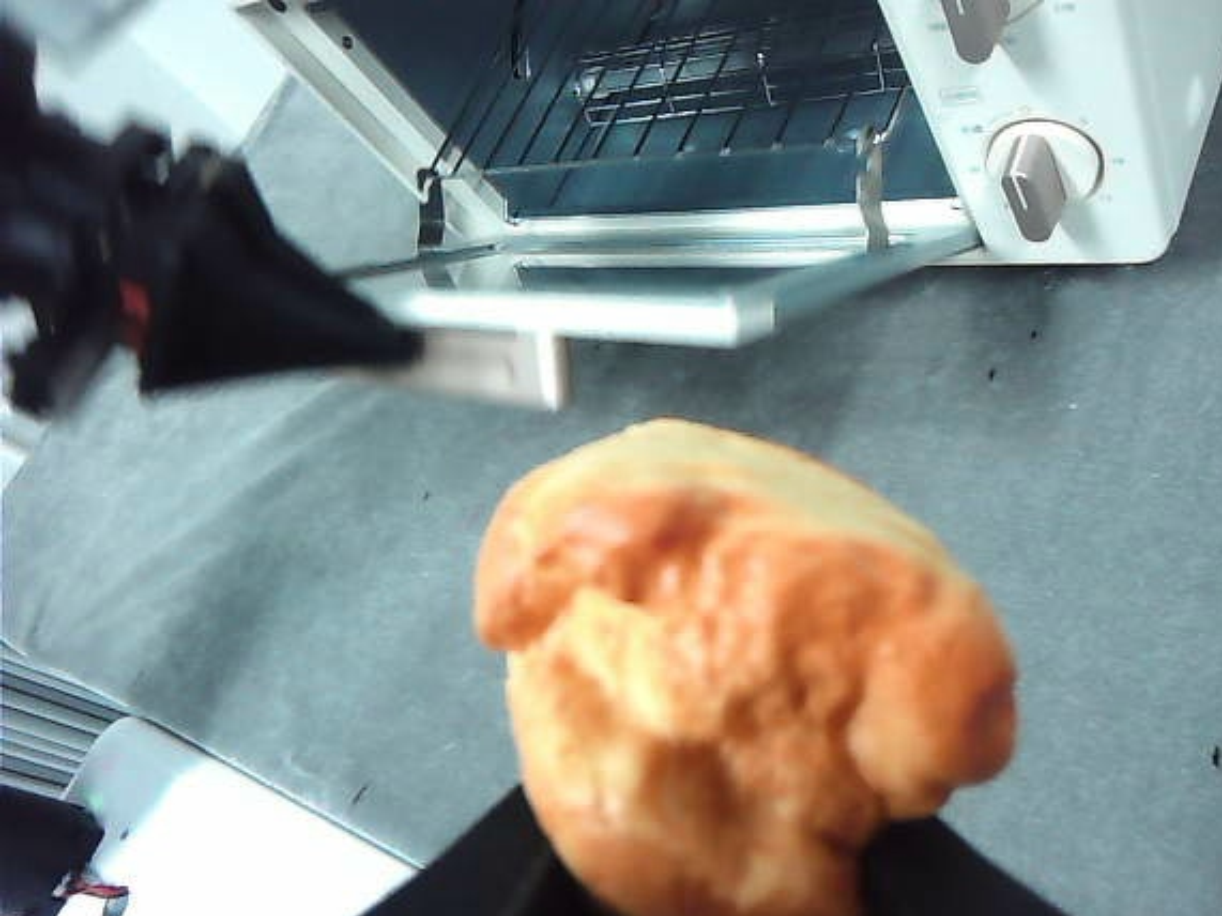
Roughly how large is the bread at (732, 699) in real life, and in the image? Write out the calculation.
True size ≈ 4.4 cm
Edge pixels: (493, 518), (889, 818)
Size in the image = sqrt((889 - 493)^2 + (818 - 518)^2) = 497 px
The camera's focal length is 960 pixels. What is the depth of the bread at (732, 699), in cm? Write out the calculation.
Depth = focal length * true size / size in the image = 960 * 4.4 / 497 = 8.5 cm
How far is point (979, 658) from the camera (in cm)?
8.2
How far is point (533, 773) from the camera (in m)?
0.082
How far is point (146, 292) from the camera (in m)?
0.306
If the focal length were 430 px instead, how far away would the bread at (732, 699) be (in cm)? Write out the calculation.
Depth = focal length * true size / size in the image = 430 * 4.4 / 497 = 3.8 cm
